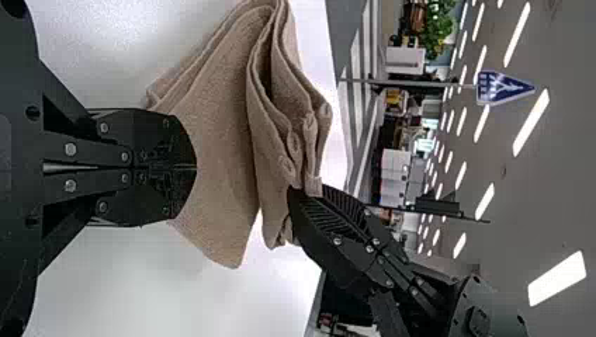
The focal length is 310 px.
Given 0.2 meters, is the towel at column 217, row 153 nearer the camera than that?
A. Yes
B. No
B
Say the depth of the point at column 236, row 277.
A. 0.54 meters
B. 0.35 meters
B
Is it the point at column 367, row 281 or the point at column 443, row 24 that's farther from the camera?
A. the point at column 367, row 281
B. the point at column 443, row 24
B
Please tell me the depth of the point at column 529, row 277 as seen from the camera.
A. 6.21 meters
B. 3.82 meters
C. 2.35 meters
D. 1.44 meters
B
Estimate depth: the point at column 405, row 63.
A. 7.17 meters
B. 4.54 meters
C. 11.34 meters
A
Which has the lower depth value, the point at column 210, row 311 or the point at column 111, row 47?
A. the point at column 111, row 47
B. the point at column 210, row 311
A
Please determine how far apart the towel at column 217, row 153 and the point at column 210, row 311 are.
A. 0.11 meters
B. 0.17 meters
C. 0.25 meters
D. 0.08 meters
B
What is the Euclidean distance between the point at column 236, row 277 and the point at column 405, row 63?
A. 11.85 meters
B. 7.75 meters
B
